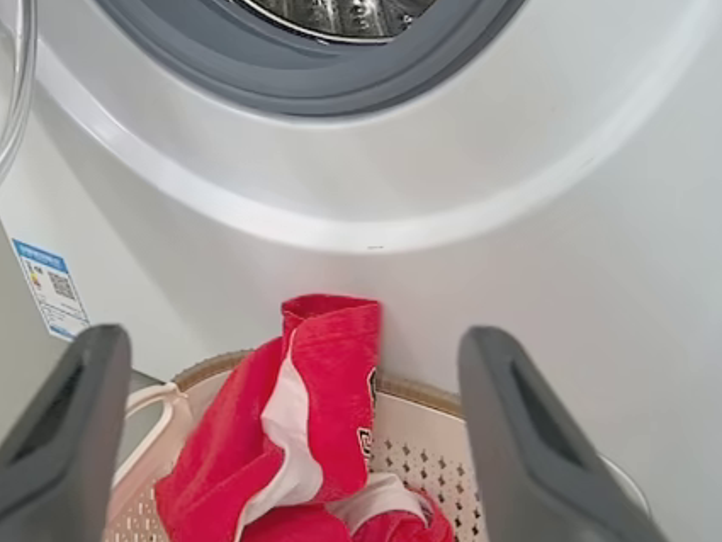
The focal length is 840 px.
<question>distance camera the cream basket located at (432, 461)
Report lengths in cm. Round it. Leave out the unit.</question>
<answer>53</answer>
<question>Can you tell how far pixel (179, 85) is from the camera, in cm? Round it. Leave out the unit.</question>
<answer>50</answer>
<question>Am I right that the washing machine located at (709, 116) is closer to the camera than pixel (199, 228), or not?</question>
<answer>Yes</answer>
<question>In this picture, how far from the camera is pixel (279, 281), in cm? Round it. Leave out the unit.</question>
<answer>53</answer>
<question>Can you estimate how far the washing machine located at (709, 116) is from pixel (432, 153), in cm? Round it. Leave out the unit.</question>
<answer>14</answer>
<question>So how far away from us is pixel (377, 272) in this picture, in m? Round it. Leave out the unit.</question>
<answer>0.48</answer>
